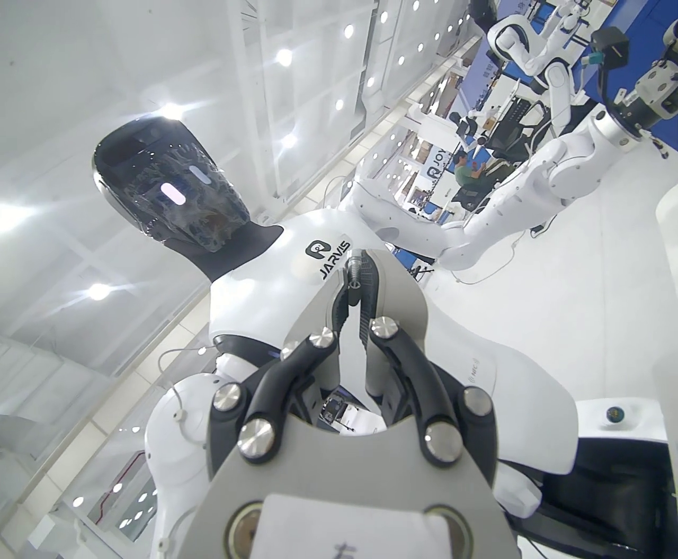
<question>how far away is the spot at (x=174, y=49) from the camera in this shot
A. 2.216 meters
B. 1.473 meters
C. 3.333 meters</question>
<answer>A</answer>
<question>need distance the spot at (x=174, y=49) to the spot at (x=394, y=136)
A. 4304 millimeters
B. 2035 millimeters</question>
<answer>A</answer>
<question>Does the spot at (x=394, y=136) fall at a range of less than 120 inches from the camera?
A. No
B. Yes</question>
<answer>A</answer>
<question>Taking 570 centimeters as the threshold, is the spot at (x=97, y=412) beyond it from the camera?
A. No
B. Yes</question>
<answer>A</answer>
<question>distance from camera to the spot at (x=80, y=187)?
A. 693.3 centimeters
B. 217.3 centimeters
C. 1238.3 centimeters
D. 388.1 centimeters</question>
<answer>B</answer>
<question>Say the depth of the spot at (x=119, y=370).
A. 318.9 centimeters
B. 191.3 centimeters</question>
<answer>A</answer>
